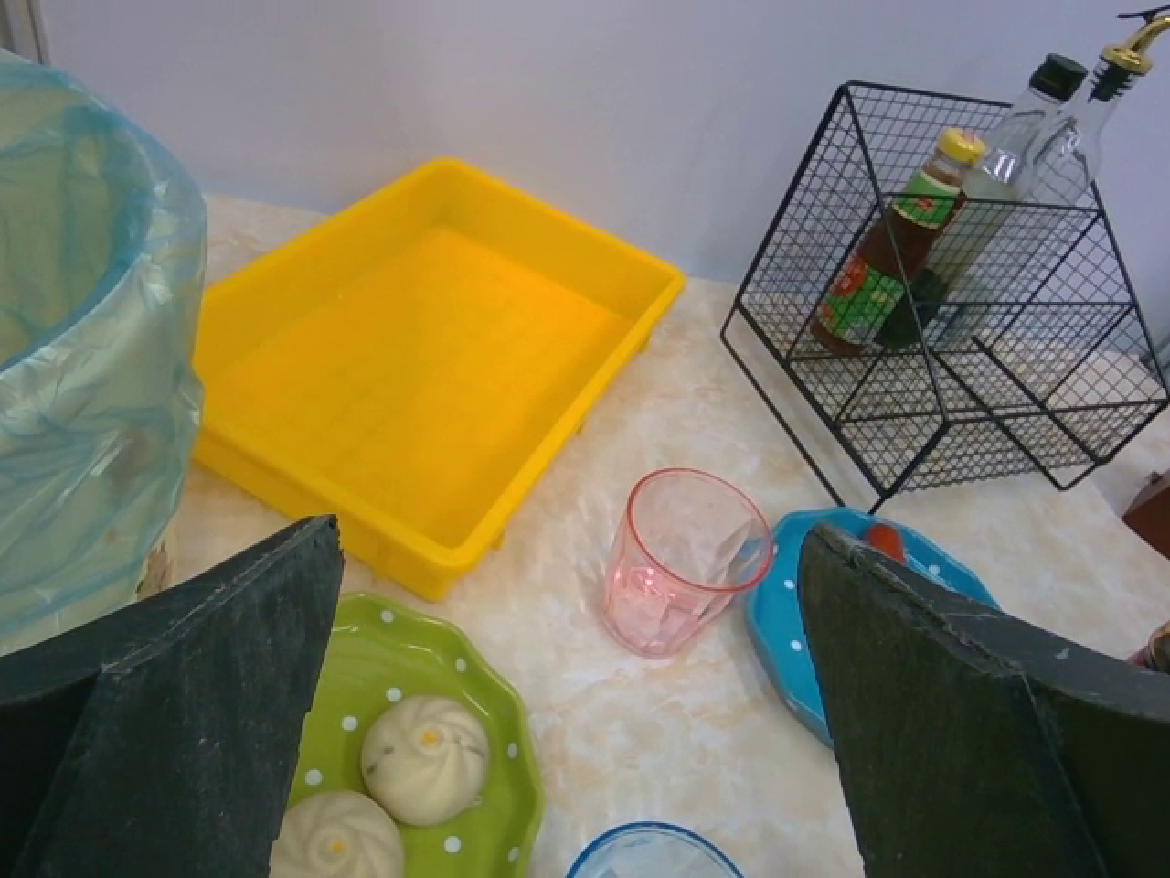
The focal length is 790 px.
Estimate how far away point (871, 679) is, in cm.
11.3
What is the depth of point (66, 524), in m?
0.229
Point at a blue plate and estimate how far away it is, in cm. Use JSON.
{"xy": [777, 631], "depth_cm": 49.2}
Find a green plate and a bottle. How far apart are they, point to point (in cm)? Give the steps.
Green plate: pixel (401, 653), depth ~ 41.8 cm
Bottle: pixel (863, 293), depth ~ 64.3 cm
Offset across the image ~ 40.6 cm
Depth offset = 64.3 - 41.8 = 22.5 cm
Total distance = sqrt(offset across the image**2 + depth offset**2) = sqrt(40.6**2 + 22.5**2) = 46.4 cm
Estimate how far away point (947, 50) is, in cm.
67.6
